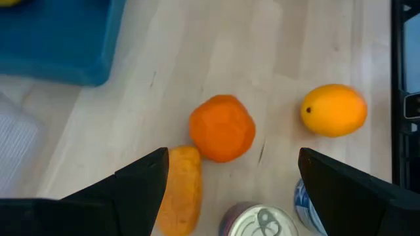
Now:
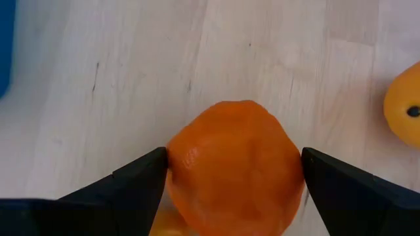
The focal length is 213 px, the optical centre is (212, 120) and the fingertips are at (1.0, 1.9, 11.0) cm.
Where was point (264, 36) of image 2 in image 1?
[243, 69]
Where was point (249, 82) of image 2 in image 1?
[234, 92]
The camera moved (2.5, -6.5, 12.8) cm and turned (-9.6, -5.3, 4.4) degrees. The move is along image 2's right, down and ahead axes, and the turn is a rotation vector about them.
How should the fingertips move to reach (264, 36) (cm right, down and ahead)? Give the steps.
Same point in image 1: (243, 69)
Lens distortion: small
Without the rotation = (243, 69) rotated by (9.6, 5.3, -4.4) degrees = (260, 25)
Shift in y = 25 - 36 = -11 px
Pixels from centre = 25 - 120 = -95 px
Depth = (focal length · move down - pixels from centre · move ahead) / shift = (213 · (-6.5) - (-95) · 12.8) / (-11) = (-1384.5 - (-1216)) / (-11) = -168.5 / (-11) = 15.3 cm
Right of the camera = (x - centre x) · depth / focal length = (264 - 212) · 15.3 / 213 = 3.7 cm
Down from the camera = (y - centre y) · depth / focal length = (36 - 120) · 15.3 / 213 = -6.0 cm
From the fingertips = (right, down, depth) - fingertips = (3.7, -6.0, 15.3) - (1.0, 1.9, 11.0) = (2.7, -7.9, 4.3) cm
Between the fingers? no
